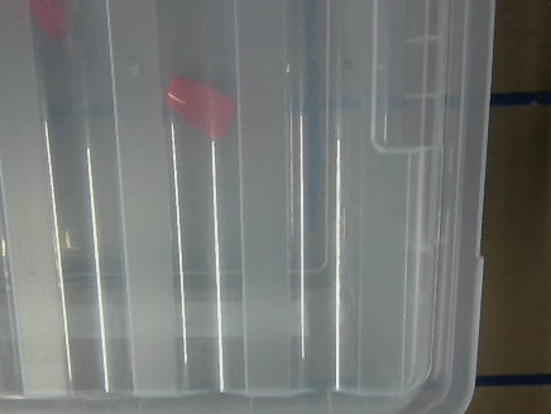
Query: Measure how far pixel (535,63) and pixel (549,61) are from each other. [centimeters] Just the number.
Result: 1.1
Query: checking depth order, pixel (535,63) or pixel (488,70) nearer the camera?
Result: pixel (488,70)
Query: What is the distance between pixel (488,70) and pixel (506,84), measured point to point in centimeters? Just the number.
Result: 19.7
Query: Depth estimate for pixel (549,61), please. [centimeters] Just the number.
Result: 45.8
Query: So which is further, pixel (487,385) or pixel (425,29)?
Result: pixel (487,385)
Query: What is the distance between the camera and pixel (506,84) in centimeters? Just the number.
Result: 46.2
